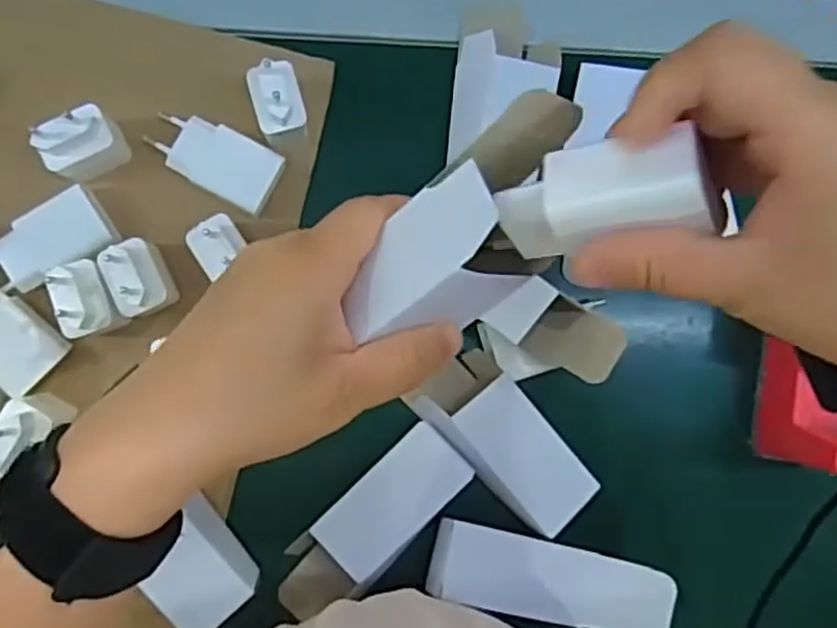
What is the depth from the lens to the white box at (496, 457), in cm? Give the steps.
Edges: (439, 373), (577, 515)
Real size parallel to the image plane ≈ 11.9 cm
Size in the image = sqrt((577 - 439)^2 + (515 - 373)^2) = 198 px
Focal length ≈ 740 px
Depth = focal length * real size / size in the image = 740 * 11.9 / 198 = 44.5 cm
